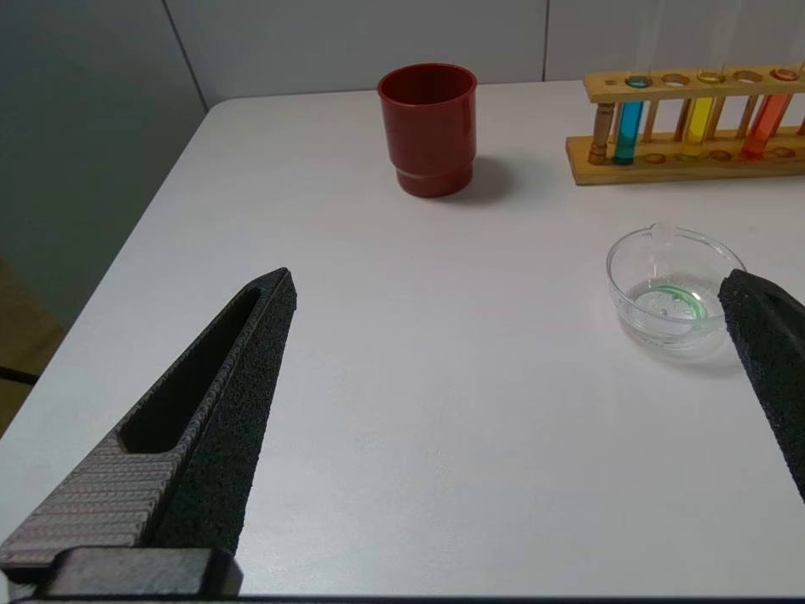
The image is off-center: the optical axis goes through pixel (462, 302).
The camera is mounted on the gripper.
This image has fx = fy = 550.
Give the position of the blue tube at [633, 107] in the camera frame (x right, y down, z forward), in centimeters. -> 14.0, -16.0, 45.0
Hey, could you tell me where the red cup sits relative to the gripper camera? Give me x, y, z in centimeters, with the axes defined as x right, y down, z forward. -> -3.1, -18.9, 48.9
